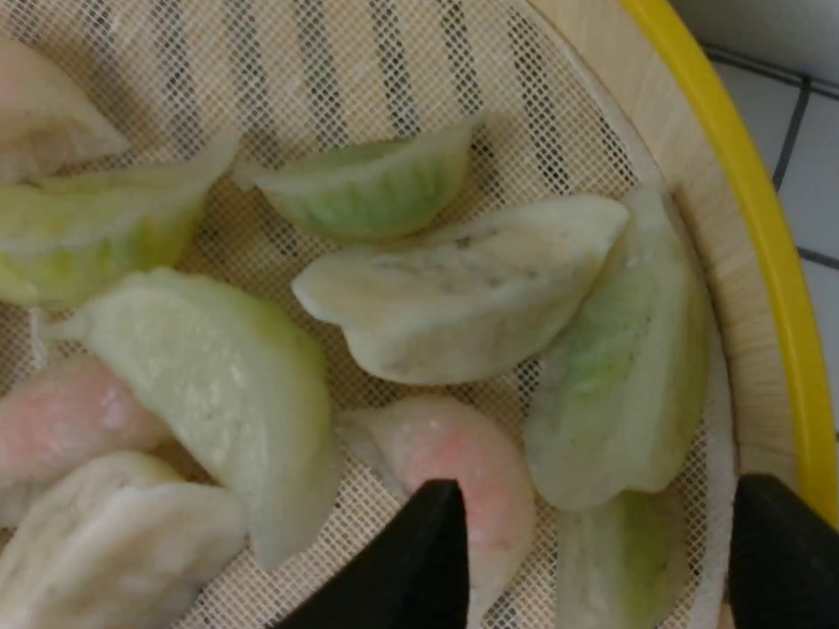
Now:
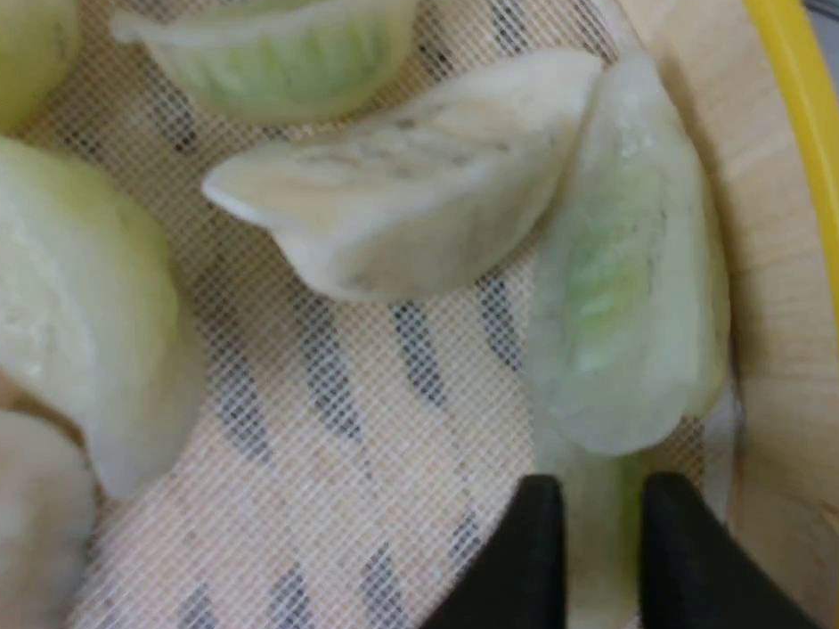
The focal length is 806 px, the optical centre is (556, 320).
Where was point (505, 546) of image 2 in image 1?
on the gripper
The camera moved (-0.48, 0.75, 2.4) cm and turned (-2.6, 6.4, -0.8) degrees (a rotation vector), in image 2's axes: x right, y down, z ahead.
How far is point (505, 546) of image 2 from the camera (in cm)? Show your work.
In image 1: it moves with the camera, so can't triangulate
Depth by eye ~ 9.6 cm
